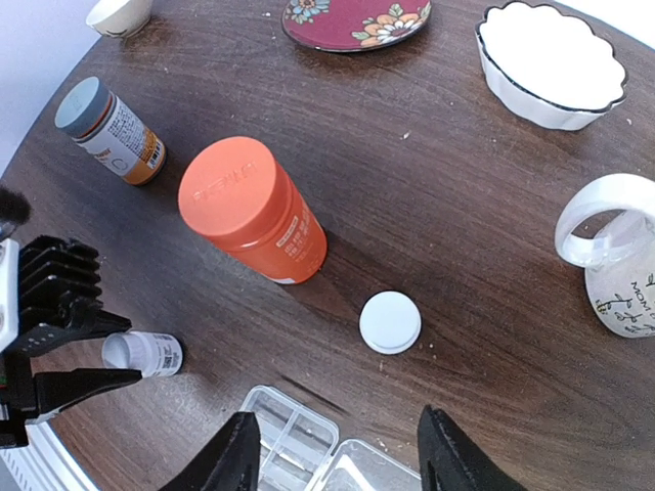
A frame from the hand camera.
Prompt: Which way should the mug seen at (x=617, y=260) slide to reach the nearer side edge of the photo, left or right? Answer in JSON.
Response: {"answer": "right"}

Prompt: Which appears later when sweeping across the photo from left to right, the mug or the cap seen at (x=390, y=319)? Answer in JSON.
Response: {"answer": "the mug"}

